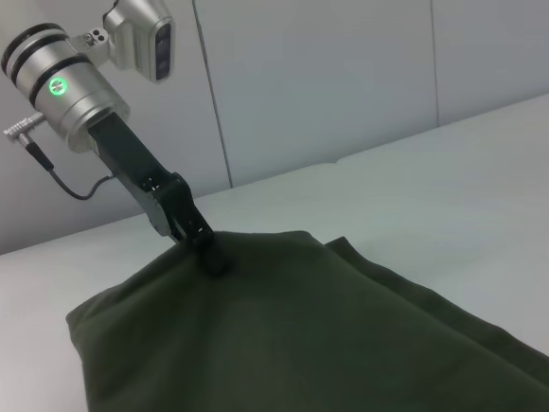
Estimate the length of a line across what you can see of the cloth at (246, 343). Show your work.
Physical span ≈ 32.0 cm
Endpoints: (74, 343), (521, 343)
Span in pixels = 521 - 74 = 447 px
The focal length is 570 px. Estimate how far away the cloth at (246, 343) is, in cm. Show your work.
Depth = focal length · physical span / span in pixels = 570 · 32.0 / 447 = 40.8 cm
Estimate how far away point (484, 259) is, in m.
0.483
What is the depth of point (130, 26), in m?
0.471
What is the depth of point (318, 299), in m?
0.437
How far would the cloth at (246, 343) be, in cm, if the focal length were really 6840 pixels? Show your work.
Depth = focal length · physical span / span in pixels = 6840 · 32.0 / 447 = 489.7 cm
